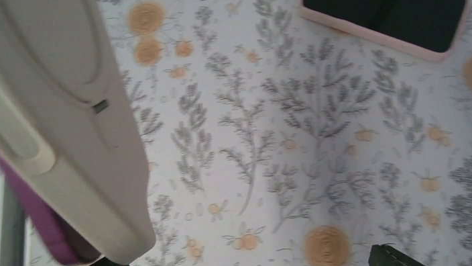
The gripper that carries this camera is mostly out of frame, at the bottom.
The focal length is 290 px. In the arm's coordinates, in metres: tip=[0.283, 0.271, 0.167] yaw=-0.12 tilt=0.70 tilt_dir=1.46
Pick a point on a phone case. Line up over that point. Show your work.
Phone case: at (337, 23)
Where the gripper would land: (256, 247)
Offset right in the picture: about 0.080 m
Offset up in the picture: about 0.209 m
Picture right, in the arm's axes = (cos(yaw), sin(yaw)) = (cos(-0.12), sin(-0.12)) = (0.993, -0.120)
Picture up, in the arm's axes = (-sin(yaw), cos(yaw)) = (0.120, 0.993)
Move = offset right * picture right + offset up * picture up = 0.080 * (0.993, -0.120) + 0.209 * (0.120, 0.993) = (0.105, 0.198) m
Target = tip + move = (0.283, 0.271) + (0.105, 0.198) = (0.388, 0.469) m
Distance to move = sqrt(0.105^2 + 0.198^2) = 0.224 m
Lined up before moving (within 0.02 m)? 0.224 >= 0.02, so no
